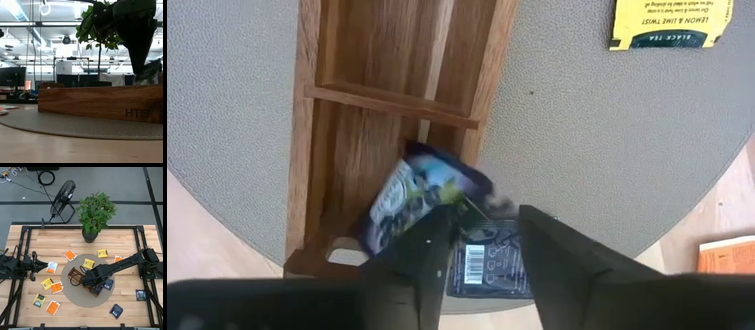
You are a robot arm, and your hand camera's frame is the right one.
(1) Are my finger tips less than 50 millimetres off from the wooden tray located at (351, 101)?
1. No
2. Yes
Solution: 1.
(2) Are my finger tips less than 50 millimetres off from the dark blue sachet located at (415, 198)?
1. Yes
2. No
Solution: 1.
